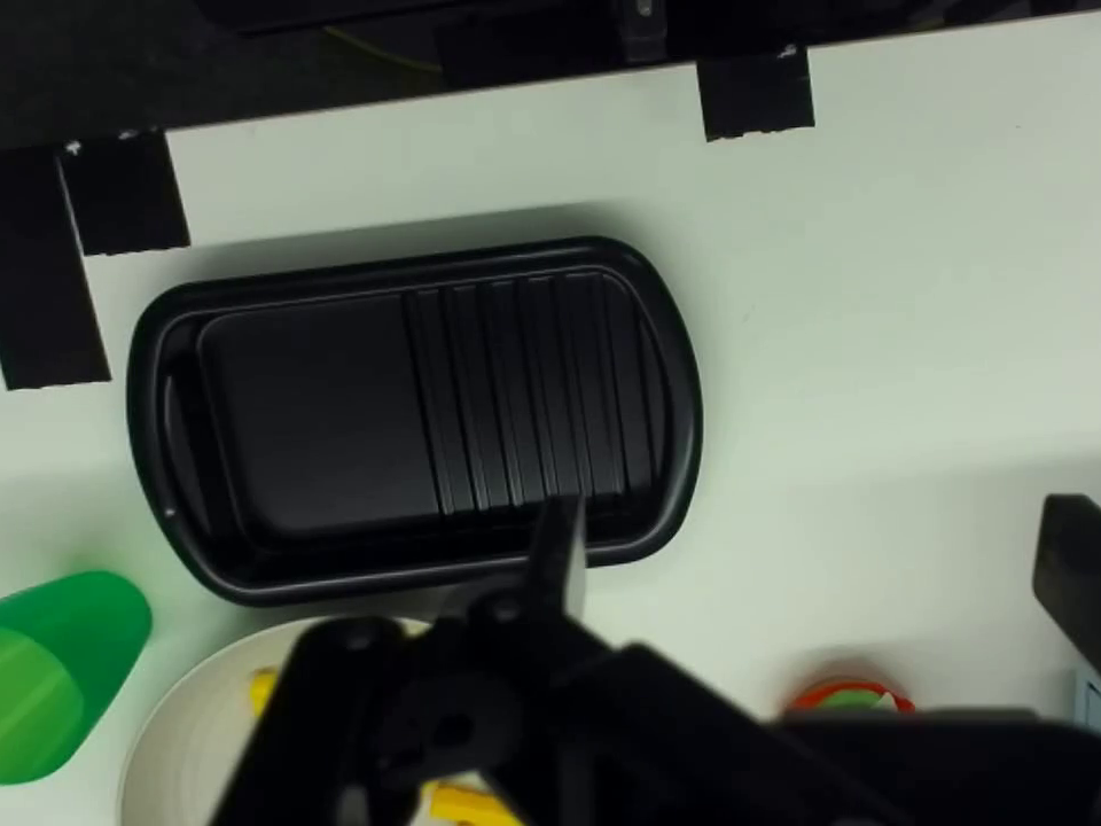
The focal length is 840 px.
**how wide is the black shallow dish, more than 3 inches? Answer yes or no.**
yes

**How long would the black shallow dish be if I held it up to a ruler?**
Around 10.1 inches long.

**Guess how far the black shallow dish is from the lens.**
Looks like 16.0 inches.

